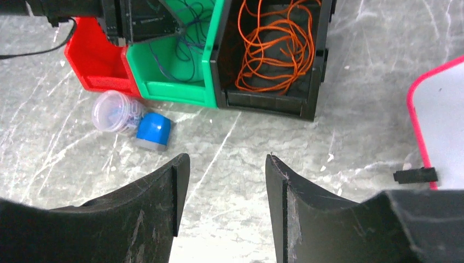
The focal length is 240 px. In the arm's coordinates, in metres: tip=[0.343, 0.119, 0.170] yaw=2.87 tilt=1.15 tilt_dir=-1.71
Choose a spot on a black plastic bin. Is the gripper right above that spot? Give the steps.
Black plastic bin: at (294, 104)
Where the gripper would land: (270, 176)
Offset right in the image ≈ 0.037 m
Offset up in the image ≈ 0.076 m
Image right, in the arm's axes = (cos(yaw), sin(yaw)) = (cos(2.87), sin(2.87)) = (-0.963, 0.268)
Image up, in the arm's axes = (-sin(yaw), cos(yaw)) = (-0.268, -0.963)
Move = offset right × image right + offset up × image up = 0.037 × (-0.963, 0.268) + 0.076 × (-0.268, -0.963) = (-0.056, -0.063) m
Target = tip + move = (0.343, 0.119) + (-0.056, -0.063) = (0.287, 0.056) m
Distance to move = √((-0.056)² + (-0.063)²) = 0.084 m
Lined up (within 0.02 m)? 0.084 ≥ 0.02, so no
